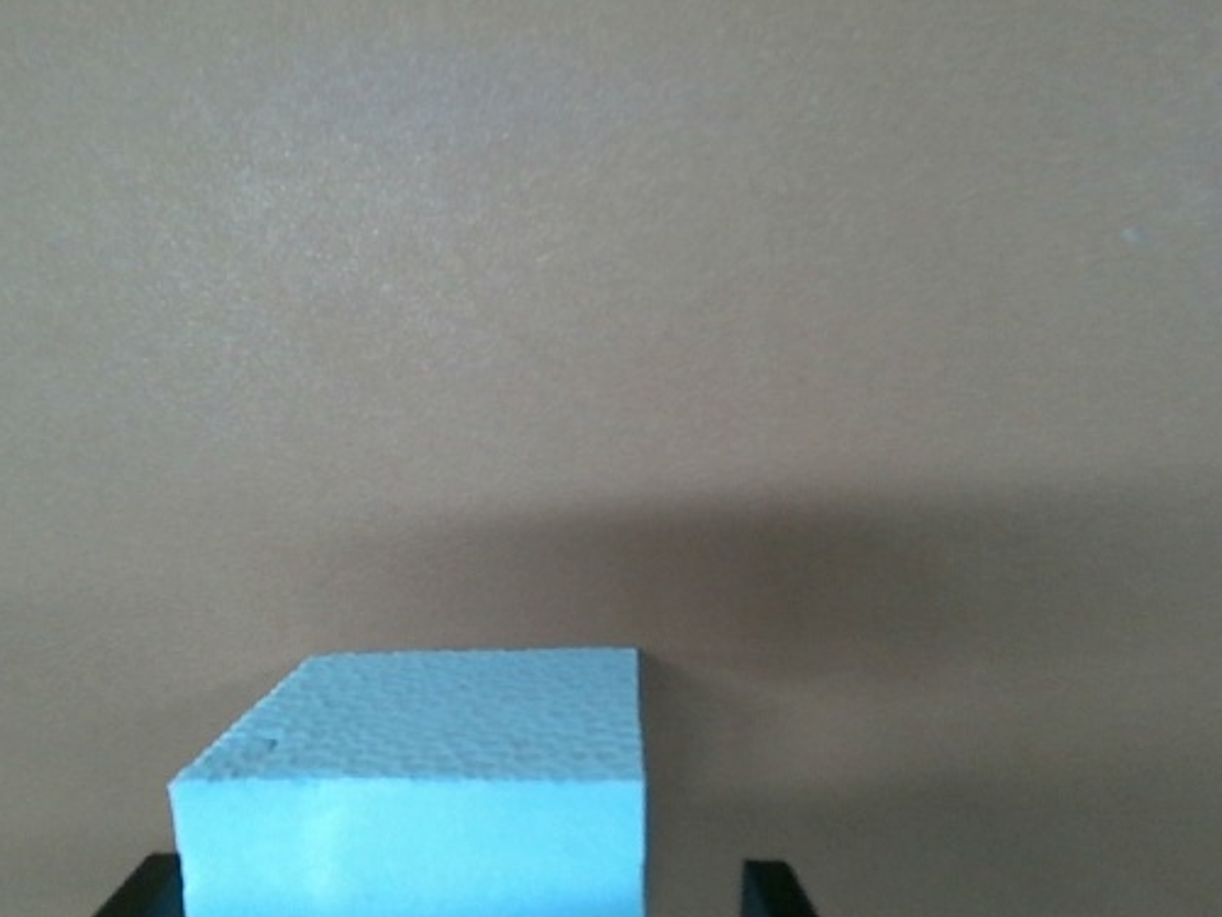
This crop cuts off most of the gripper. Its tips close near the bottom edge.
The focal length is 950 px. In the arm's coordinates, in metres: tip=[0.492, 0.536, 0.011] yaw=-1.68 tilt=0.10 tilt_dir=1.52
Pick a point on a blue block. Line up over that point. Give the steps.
Blue block: at (413, 901)
Going straight down, the gripper lands at: (478, 881)
Offset right in the image ≈ 0.000 m
Offset up in the image ≈ 0.021 m, ignoring height (the point only appears below the landing spot because of the viewpoint)
Image right, in the arm's axes = (cos(yaw), sin(yaw)) = (cos(-1.68), sin(-1.68)) = (-0.109, -0.994)
Image up, in the arm's axes = (-sin(yaw), cos(yaw)) = (0.994, -0.109)
Move = offset right × image right + offset up × image up = 0.000 × (-0.109, -0.994) + 0.021 × (0.994, -0.109) = (0.021, -0.002) m
Target = tip + move = (0.492, 0.536) + (0.021, -0.002) = (0.513, 0.534) m
Distance to move = √(0.021² + (-0.002)²) = 0.021 m
Lined up already (within 0.02 m)? 0.021 ≥ 0.02, so no
